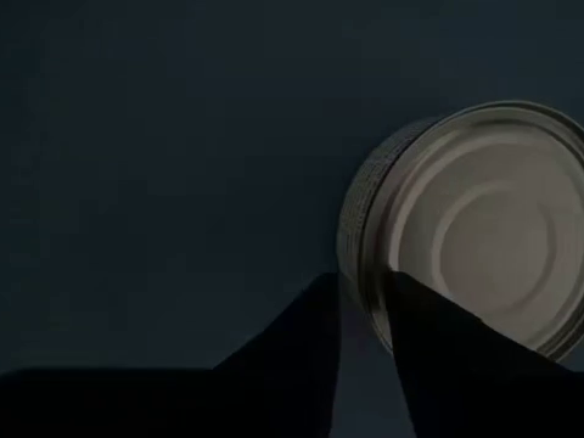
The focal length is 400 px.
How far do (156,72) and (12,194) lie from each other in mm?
51

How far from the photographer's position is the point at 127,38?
111 millimetres

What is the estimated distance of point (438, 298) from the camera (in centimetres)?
8.4

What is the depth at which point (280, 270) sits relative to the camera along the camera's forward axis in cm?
12.7

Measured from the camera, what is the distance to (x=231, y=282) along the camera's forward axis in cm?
12.5

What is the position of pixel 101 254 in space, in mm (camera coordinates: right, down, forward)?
(-54, 10, 118)

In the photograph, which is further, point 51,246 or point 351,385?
point 351,385

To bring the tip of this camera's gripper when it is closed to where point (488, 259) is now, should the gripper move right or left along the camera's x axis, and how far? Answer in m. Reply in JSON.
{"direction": "right", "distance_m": 0.037}

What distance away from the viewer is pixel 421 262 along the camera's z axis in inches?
4.22

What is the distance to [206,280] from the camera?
12.4 centimetres

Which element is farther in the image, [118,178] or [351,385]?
[351,385]

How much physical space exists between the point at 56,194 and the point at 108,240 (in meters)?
0.018

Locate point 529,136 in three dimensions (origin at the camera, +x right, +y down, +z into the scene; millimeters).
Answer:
(63, -22, 100)

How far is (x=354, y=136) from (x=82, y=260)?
8.8 cm

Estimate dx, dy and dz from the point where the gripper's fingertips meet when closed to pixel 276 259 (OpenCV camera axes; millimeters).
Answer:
(-24, -6, 19)

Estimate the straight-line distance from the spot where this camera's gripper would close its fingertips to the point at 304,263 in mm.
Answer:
26

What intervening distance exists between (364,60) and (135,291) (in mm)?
98

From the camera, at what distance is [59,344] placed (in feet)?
0.394

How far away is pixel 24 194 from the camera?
113mm

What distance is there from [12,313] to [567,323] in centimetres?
16.2

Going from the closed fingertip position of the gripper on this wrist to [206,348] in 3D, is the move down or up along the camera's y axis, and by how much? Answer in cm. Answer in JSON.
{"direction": "down", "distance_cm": 2.2}

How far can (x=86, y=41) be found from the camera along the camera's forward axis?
11.0 cm

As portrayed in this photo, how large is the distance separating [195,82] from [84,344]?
0.083 meters

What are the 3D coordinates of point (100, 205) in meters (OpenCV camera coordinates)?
(-0.054, -0.004, 0.116)
